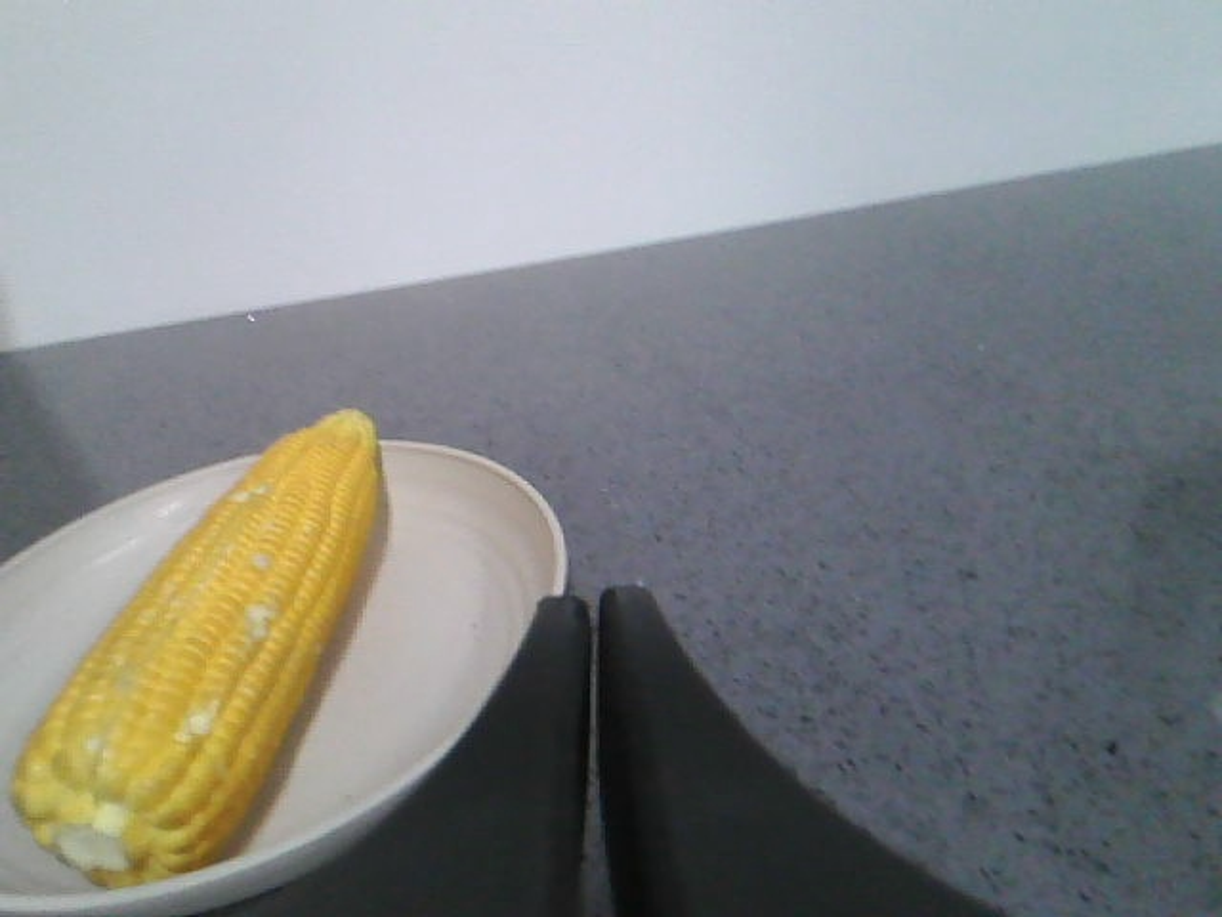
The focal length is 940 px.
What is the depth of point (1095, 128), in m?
0.651
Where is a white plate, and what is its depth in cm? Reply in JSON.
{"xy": [468, 558], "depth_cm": 30.1}
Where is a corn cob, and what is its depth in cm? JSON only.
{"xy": [142, 772], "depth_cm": 20.5}
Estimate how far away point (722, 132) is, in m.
0.618
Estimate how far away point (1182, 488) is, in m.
0.307
